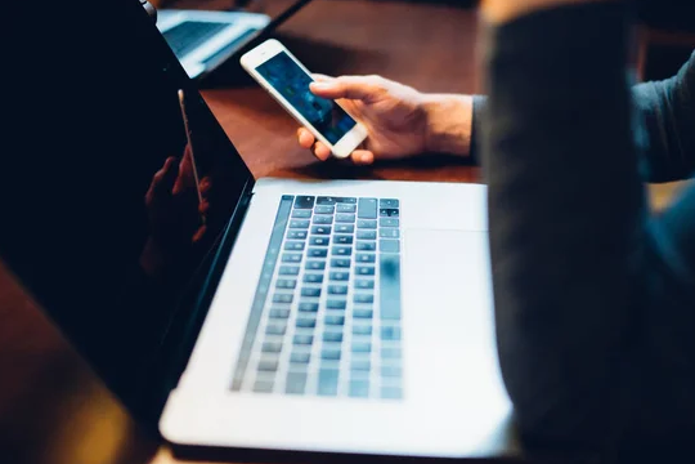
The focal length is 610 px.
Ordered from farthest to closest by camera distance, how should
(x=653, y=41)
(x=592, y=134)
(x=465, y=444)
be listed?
1. (x=653, y=41)
2. (x=465, y=444)
3. (x=592, y=134)

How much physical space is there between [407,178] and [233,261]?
0.86 feet

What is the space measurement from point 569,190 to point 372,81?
1.58 feet

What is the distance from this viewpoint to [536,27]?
11.9 inches

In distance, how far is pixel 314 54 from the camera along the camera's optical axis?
1056 mm

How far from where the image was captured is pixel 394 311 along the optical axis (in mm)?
481

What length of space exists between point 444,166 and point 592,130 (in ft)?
1.43

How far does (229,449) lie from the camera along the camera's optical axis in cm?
39

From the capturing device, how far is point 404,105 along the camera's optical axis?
76 centimetres

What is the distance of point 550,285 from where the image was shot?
322 mm

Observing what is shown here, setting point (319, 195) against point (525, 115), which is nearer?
point (525, 115)

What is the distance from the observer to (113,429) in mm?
413

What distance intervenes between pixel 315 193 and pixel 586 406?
1.24 feet

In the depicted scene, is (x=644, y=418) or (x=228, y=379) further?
(x=228, y=379)

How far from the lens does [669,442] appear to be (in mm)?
385

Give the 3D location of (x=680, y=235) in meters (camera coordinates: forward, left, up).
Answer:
(0.33, -0.18, 0.00)

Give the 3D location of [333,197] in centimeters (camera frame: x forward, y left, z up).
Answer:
(65, 1, 4)

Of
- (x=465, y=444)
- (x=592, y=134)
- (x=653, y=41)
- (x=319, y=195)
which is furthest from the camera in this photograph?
(x=653, y=41)

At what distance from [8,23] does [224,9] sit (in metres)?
0.79

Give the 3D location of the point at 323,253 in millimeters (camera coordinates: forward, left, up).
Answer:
(553, 22, -19)

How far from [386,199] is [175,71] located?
247mm

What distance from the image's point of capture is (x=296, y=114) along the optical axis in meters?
0.73
